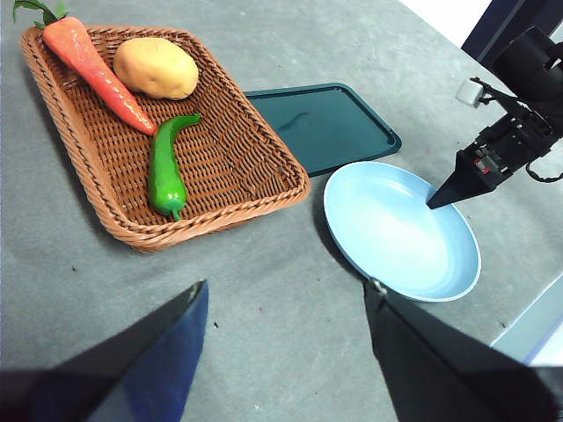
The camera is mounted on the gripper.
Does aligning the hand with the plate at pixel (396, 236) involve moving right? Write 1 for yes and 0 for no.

1

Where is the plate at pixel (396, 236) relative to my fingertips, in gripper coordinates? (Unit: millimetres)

Right: 129mm / down: 123mm / forward: 323mm

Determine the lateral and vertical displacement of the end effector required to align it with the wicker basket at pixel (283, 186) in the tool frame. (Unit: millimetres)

Left: 5mm / down: 46mm

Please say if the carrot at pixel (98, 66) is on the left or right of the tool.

Left

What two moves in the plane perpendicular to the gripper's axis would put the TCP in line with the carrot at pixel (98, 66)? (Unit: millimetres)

Left: 188mm / up: 67mm

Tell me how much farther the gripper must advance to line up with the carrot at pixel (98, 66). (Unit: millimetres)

307mm

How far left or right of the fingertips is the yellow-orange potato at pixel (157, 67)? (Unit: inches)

Left: 5.5in

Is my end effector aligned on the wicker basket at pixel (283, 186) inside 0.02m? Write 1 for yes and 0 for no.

0

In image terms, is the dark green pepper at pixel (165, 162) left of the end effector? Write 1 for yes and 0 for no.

1

